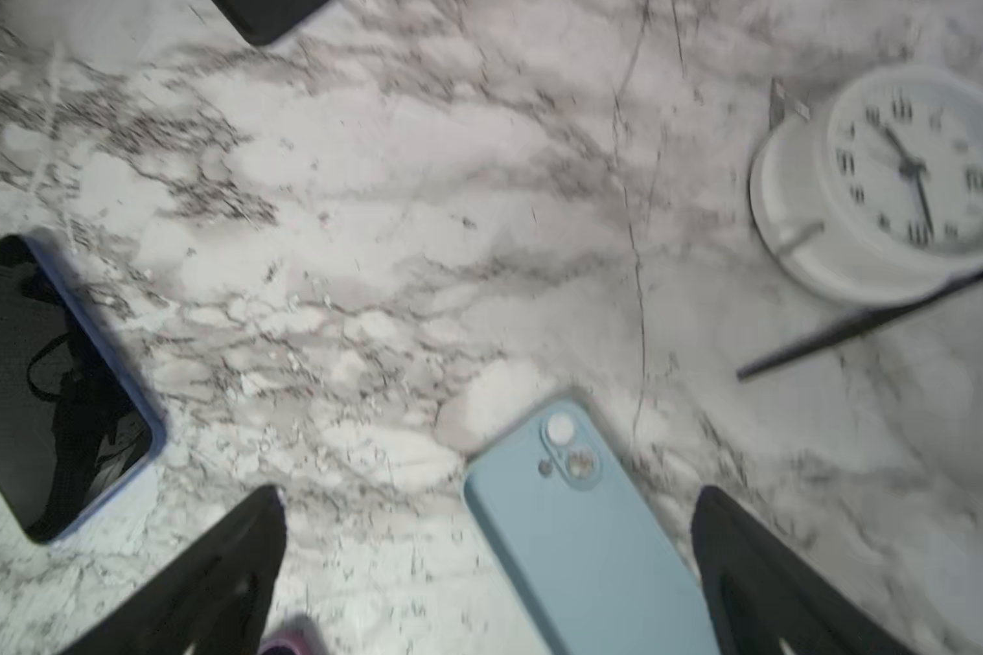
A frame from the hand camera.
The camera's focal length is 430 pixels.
- If the picture were gradually cropped from its left side, which of the clock at (897,180) or the face-up phone at (32,385) would survive longer?
(A) the face-up phone (B) the clock
- B
- Should the operator aim the camera further left or right to push the clock at (897,180) out of the frame sooner?
(A) right (B) left
- B
- After spinning the image half a turn, is the face-up phone at (32,385) on the right-hand side?
(A) yes (B) no
- A
